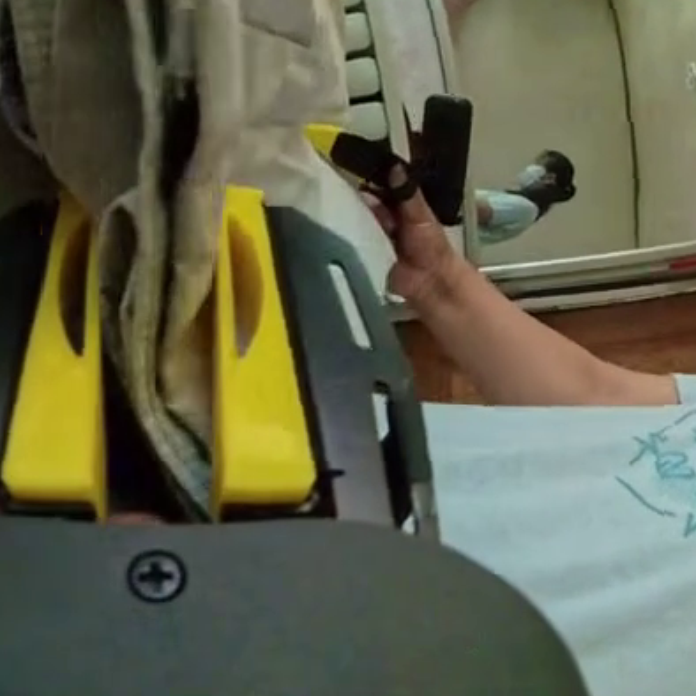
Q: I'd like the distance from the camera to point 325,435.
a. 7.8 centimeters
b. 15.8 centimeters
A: a
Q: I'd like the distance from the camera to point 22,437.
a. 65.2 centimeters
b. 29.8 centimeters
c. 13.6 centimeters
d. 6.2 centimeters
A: d
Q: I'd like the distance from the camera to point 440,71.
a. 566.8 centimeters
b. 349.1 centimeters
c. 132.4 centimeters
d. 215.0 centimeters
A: c
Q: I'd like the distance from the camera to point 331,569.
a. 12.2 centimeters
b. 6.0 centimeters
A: b
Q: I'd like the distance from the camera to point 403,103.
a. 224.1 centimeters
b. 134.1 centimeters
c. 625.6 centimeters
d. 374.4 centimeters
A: b
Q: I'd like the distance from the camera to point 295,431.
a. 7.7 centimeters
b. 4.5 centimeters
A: a
